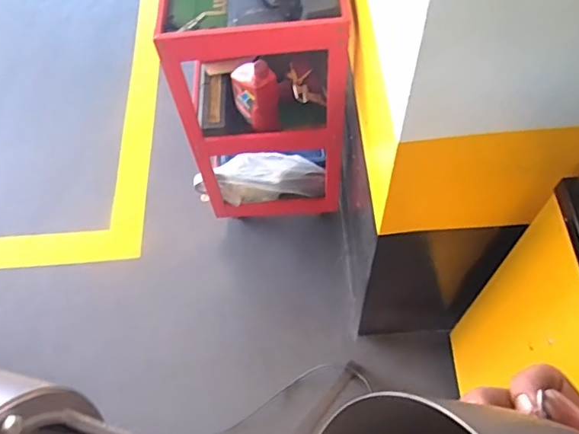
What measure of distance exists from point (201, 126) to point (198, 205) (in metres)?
0.424

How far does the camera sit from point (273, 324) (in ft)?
4.564

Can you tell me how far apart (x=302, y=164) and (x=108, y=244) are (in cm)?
63.6

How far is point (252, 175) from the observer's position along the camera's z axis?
1344mm

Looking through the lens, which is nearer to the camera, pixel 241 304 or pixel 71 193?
pixel 241 304

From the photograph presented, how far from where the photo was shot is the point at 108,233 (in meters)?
1.549

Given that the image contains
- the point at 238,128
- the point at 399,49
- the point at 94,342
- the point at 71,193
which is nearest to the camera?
the point at 399,49

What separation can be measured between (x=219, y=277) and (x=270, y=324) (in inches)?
7.70

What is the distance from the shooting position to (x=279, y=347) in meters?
1.369

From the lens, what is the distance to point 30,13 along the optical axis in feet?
6.845

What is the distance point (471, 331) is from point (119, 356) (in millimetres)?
909

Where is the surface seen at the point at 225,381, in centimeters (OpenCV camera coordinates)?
(-16.8, 43.5, 136.3)

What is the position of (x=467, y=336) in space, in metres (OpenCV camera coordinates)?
(0.382, 0.257, 1.152)

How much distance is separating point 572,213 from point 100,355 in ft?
3.972

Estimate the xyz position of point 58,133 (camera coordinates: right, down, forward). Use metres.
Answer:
(-0.846, -0.305, 1.849)

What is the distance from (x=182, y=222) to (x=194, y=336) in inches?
13.03

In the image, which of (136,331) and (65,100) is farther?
(65,100)

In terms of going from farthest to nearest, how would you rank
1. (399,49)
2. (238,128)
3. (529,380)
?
(238,128), (399,49), (529,380)

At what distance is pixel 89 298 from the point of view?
1469mm

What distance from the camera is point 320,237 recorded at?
153.3 cm

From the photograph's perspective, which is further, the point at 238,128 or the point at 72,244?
the point at 72,244

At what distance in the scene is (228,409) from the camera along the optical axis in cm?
134.0

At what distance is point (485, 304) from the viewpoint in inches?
40.51
